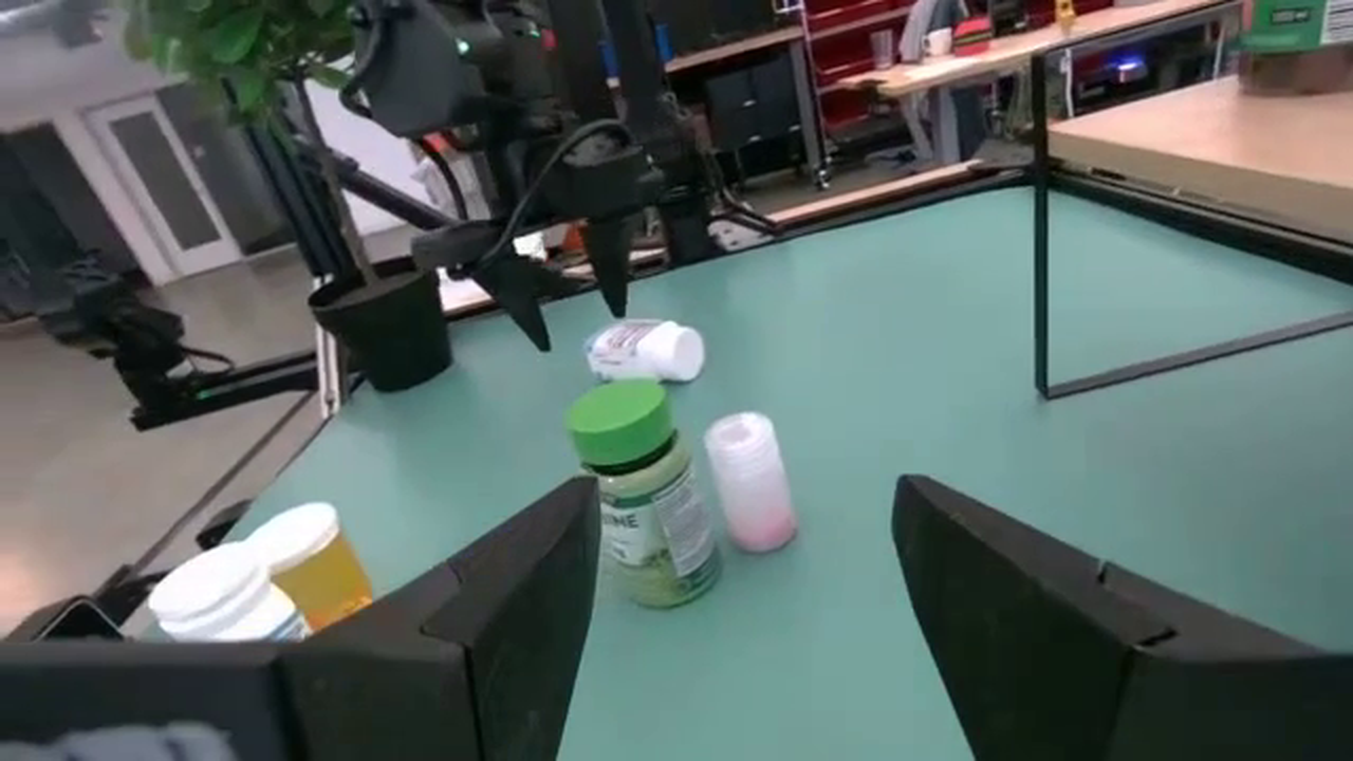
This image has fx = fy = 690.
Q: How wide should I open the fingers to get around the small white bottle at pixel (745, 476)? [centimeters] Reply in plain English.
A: To fit around the small white bottle at pixel (745, 476), the fingers should spread 3.3 cm.
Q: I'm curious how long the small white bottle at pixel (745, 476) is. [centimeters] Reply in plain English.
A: Judging from the image, the small white bottle at pixel (745, 476) is about 6.7 cm long.
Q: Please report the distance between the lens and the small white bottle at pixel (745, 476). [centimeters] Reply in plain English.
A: From the viewpoint of this photo, the small white bottle at pixel (745, 476) is 30.8 cm away.
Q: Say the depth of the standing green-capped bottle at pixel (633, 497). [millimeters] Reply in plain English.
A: In camera coordinates, the standing green-capped bottle at pixel (633, 497) has a depth of 285 mm.
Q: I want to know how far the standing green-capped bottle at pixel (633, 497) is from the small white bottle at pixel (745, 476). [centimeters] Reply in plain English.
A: A string stretched from the standing green-capped bottle at pixel (633, 497) to the small white bottle at pixel (745, 476) would measure 5.4 cm.
